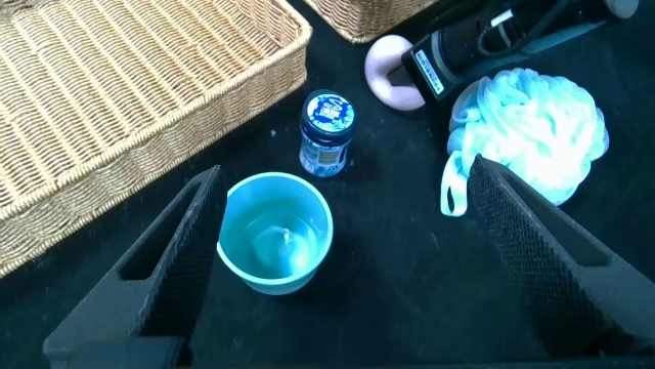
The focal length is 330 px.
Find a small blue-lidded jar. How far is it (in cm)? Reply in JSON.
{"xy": [329, 122], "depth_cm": 28.0}
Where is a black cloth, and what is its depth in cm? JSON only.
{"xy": [405, 301], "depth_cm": 29.6}
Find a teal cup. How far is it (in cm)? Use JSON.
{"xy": [278, 229], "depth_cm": 30.6}
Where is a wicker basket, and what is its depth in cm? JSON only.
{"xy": [137, 76], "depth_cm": 37.0}
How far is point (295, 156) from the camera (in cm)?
35.3
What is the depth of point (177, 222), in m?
0.092
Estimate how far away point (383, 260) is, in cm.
31.1
